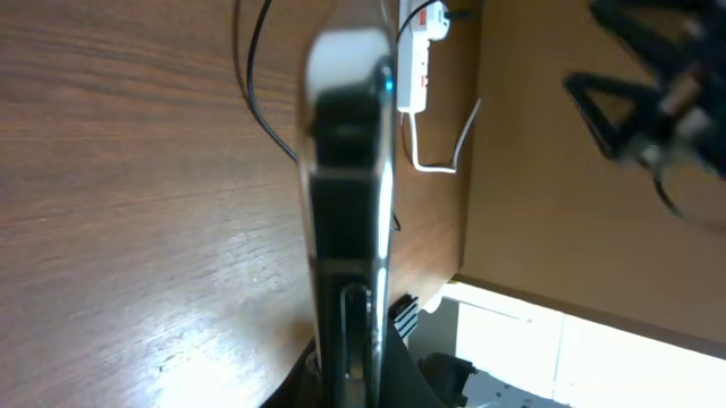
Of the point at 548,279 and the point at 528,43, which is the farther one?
the point at 548,279

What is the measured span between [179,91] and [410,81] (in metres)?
0.34

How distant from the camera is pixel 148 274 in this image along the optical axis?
0.26m

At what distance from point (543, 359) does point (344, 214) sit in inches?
87.59

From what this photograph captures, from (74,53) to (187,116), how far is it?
7.6 centimetres

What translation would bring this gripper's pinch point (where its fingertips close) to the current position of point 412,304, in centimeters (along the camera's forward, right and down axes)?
(56.7, 8.8, 14.6)

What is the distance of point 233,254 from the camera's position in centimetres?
32.5

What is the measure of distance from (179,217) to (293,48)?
194 mm

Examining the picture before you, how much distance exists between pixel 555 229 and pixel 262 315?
70.8 centimetres

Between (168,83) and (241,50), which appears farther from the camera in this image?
(241,50)

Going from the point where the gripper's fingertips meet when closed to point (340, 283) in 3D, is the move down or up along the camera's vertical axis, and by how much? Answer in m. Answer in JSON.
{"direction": "up", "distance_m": 0.022}

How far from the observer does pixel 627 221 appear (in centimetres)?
74.5

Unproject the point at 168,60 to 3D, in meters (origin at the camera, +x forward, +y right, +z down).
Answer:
(0.257, -0.137, -0.101)

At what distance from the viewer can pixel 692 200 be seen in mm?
679

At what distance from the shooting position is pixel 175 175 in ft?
0.89

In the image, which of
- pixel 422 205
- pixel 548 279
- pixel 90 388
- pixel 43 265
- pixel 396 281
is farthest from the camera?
pixel 548 279

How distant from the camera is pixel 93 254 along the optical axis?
231 mm

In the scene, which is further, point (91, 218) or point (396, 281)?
point (396, 281)

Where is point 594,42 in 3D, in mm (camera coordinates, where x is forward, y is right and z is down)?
(733, 465, -326)

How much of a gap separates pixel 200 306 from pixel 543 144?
2.519 feet

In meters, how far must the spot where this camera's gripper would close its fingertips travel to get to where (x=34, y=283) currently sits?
0.22

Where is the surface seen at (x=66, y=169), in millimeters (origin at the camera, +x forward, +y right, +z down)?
(214, -174, -21)

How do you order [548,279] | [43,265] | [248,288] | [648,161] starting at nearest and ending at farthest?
[43,265]
[648,161]
[248,288]
[548,279]

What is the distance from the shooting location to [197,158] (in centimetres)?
28.5

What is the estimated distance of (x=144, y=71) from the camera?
244mm

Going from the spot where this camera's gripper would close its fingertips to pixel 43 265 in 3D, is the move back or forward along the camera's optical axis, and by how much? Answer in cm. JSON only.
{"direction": "forward", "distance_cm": 11.5}

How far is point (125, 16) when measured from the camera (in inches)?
9.06
